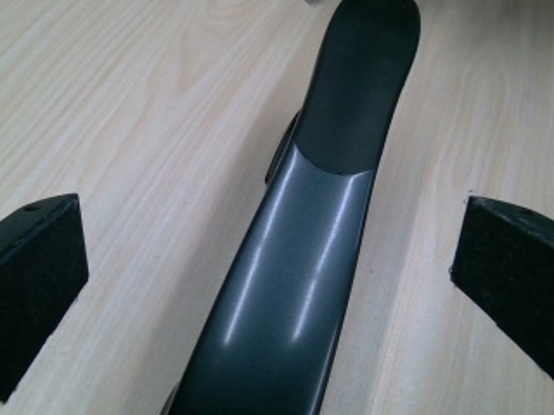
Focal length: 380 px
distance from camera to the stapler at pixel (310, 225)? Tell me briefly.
The stapler at pixel (310, 225) is at a depth of 11.0 cm.
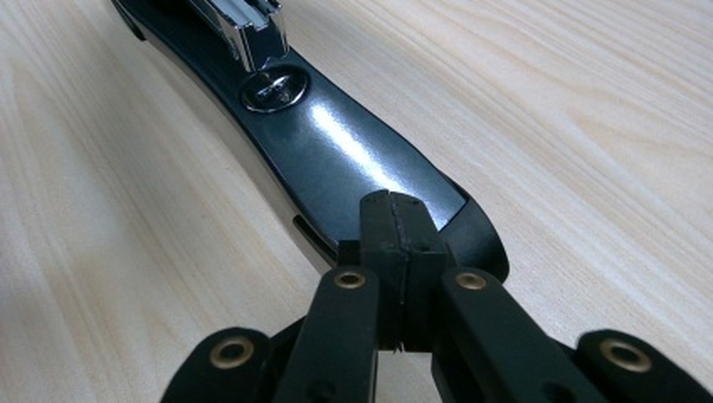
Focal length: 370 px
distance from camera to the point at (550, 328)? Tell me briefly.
The point at (550, 328) is at a depth of 11.7 cm.
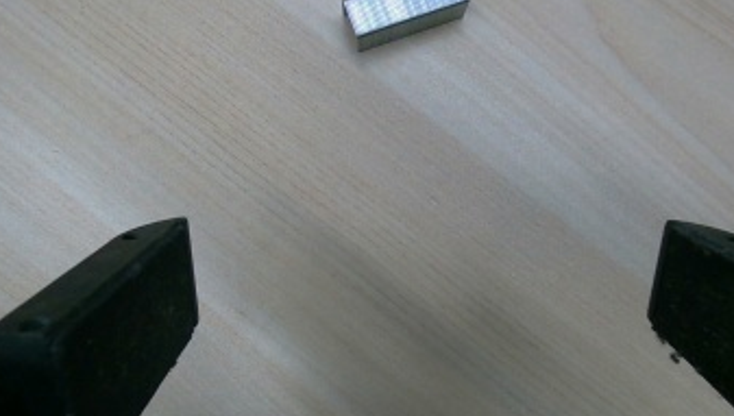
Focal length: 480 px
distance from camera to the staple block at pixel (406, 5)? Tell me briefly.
The staple block at pixel (406, 5) is at a depth of 13.1 cm.
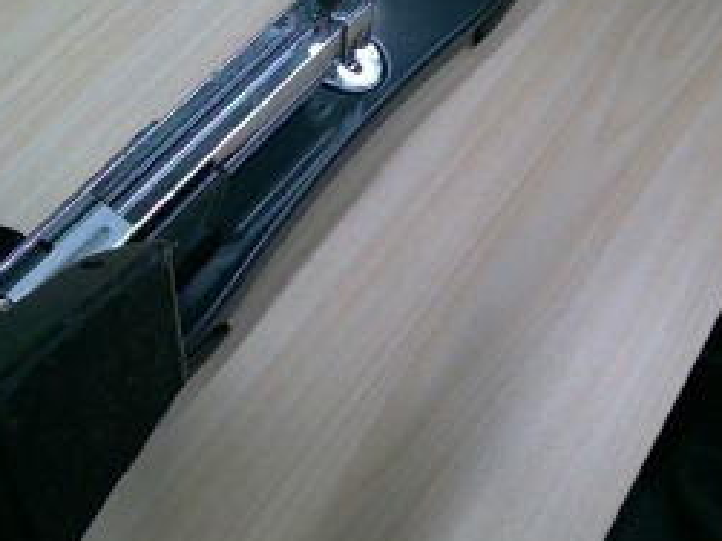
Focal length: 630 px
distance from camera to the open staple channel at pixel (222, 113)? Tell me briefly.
The open staple channel at pixel (222, 113) is at a depth of 16.1 cm.
